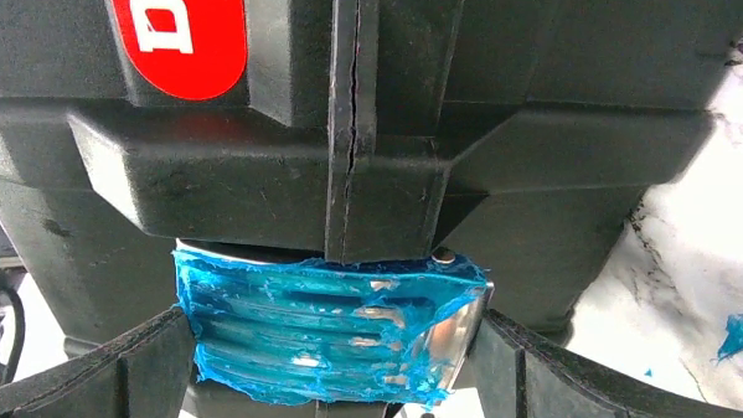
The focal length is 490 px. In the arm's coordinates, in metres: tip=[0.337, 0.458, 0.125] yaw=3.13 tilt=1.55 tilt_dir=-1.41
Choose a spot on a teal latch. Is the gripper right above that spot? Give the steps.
Teal latch: at (328, 329)
Where the gripper would land: (654, 329)
Offset right in the image ≈ 0.012 m, after correcting for the viewing angle (in raw pixels, the point is left of the landing spot)
Offset up in the image ≈ -0.008 m
Image right, in the arm's axes = (cos(yaw), sin(yaw)) = (cos(3.13), sin(3.13)) = (-1.000, 0.012)
Image up, in the arm's axes = (-sin(yaw), cos(yaw)) = (-0.012, -1.000)
Move = offset right · image right + offset up · image up = 0.012 · (-1.000, 0.012) + (-0.008) · (-0.012, -1.000) = (-0.012, 0.008) m
Target = tip + move = (0.337, 0.458) + (-0.012, 0.008) = (0.325, 0.466) m
Length of the move = √((-0.012)² + 0.008²) = 0.014 m
Lined up (within 0.02 m)? 0.014 < 0.02, so yes
